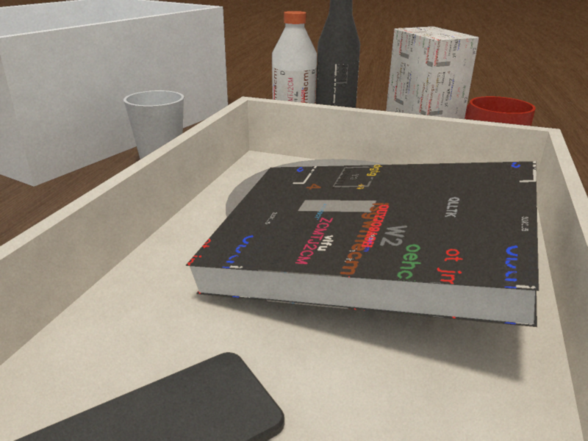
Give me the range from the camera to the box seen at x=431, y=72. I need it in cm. 62.4 cm
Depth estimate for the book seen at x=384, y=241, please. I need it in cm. 36.8 cm
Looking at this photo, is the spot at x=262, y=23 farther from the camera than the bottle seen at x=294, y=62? yes
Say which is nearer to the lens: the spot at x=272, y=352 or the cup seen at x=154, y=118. the spot at x=272, y=352
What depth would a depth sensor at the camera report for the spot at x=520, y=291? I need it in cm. 30.1 cm
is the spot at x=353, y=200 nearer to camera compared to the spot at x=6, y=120 yes
